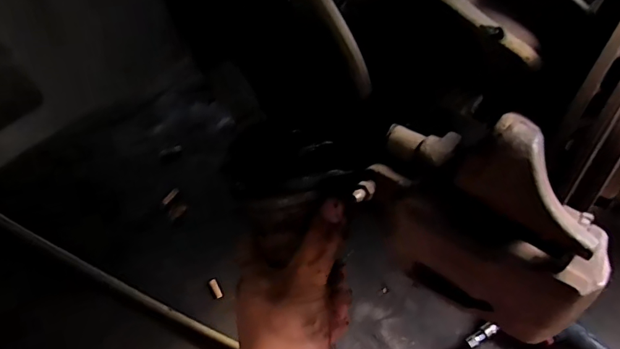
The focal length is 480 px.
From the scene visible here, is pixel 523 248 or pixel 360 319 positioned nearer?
pixel 523 248

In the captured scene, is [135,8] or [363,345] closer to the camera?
[135,8]

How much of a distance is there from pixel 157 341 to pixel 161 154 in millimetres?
345

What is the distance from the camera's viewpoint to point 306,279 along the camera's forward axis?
31.9 cm

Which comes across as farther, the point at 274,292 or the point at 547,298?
the point at 274,292

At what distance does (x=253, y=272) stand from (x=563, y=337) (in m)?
0.517

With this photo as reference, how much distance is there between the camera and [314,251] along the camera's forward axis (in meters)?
0.322

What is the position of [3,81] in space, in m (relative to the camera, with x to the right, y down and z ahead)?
(-0.204, -0.062, 0.349)

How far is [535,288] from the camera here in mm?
241

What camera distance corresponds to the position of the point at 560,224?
8.71 inches

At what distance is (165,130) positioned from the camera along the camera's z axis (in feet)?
3.056

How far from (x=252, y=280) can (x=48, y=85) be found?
20.1 centimetres

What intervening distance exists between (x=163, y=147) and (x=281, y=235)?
641 millimetres

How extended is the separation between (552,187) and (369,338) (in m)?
0.547

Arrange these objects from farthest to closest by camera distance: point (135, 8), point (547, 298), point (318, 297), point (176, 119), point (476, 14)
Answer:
point (176, 119) > point (135, 8) > point (318, 297) > point (476, 14) > point (547, 298)

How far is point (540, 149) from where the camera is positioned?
0.225m

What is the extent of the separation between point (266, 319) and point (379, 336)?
17.68 inches

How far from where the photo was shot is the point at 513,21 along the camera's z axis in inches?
12.55

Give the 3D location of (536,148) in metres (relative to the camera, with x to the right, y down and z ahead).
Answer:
(0.110, -0.013, 0.223)

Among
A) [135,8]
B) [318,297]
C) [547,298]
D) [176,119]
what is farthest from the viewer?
[176,119]

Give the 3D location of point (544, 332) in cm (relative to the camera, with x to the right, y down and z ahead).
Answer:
(13.1, 8.8, 25.8)

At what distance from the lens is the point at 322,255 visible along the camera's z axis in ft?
1.056

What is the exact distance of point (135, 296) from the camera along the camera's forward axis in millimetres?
769
